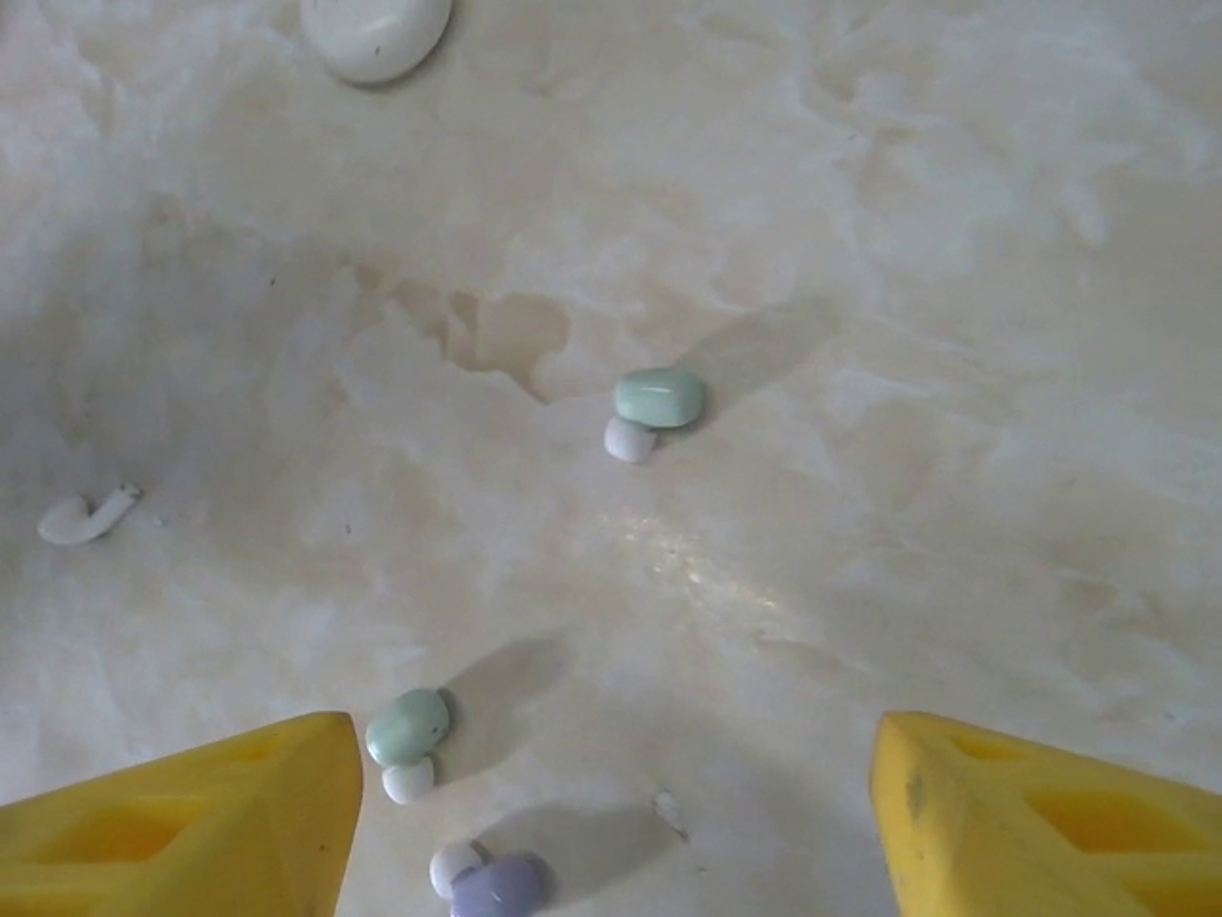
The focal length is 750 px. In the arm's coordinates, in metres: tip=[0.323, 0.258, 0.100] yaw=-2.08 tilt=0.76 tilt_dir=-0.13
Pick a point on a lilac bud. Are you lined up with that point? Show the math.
Lilac bud: at (501, 885)
Going straight down, the gripper lands at: (739, 706)
Offset right in the image ≈ -0.055 m
Offset up in the image ≈ -0.040 m
Image right, in the arm's axes = (cos(yaw), sin(yaw)) = (cos(-2.08), sin(-2.08)) = (-0.487, -0.873)
Image up, in the arm's axes = (-sin(yaw), cos(yaw)) = (0.873, -0.487)
Move = offset right × image right + offset up × image up = -0.055 × (-0.487, -0.873) + (-0.040) × (0.873, -0.487) = (-0.008, 0.067) m
Goal = tip + move = (0.323, 0.258) + (-0.008, 0.067) = (0.315, 0.325) m
Distance to move = √((-0.008)² + 0.067²) = 0.067 m
Lined up (within 0.02 m)? 0.067 ≥ 0.02, so no
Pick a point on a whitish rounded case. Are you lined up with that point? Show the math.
Whitish rounded case: at (377, 29)
Going straight down, the gripper lands at: (739, 706)
Offset right in the image ≈ -0.094 m
Offset up in the image ≈ 0.193 m
Image right, in the arm's axes = (cos(yaw), sin(yaw)) = (cos(-2.08), sin(-2.08)) = (-0.487, -0.873)
Image up, in the arm's axes = (-sin(yaw), cos(yaw)) = (0.873, -0.487)
Move = offset right × image right + offset up × image up = -0.094 × (-0.487, -0.873) + 0.193 × (0.873, -0.487) = (0.214, -0.012) m
Goal = tip + move = (0.323, 0.258) + (0.214, -0.012) = (0.537, 0.246) m
Distance to move = √(0.214² + (-0.012)²) = 0.214 m
Lined up (within 0.02 m)? 0.214 ≥ 0.02, so no
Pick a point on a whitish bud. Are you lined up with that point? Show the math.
Whitish bud: at (77, 518)
Going straight down, the gripper lands at: (739, 706)
Offset right in the image ≈ -0.209 m
Offset up in the image ≈ 0.055 m
Image right, in the arm's axes = (cos(yaw), sin(yaw)) = (cos(-2.08), sin(-2.08)) = (-0.487, -0.873)
Image up, in the arm's axes = (-sin(yaw), cos(yaw)) = (0.873, -0.487)
Move = offset right × image right + offset up × image up = -0.209 × (-0.487, -0.873) + 0.055 × (0.873, -0.487) = (0.150, 0.156) m
Goal = tip + move = (0.323, 0.258) + (0.150, 0.156) = (0.473, 0.414) m
Distance to move = √(0.150² + 0.156²) = 0.216 m
Lined up (within 0.02 m)? 0.216 ≥ 0.02, so no
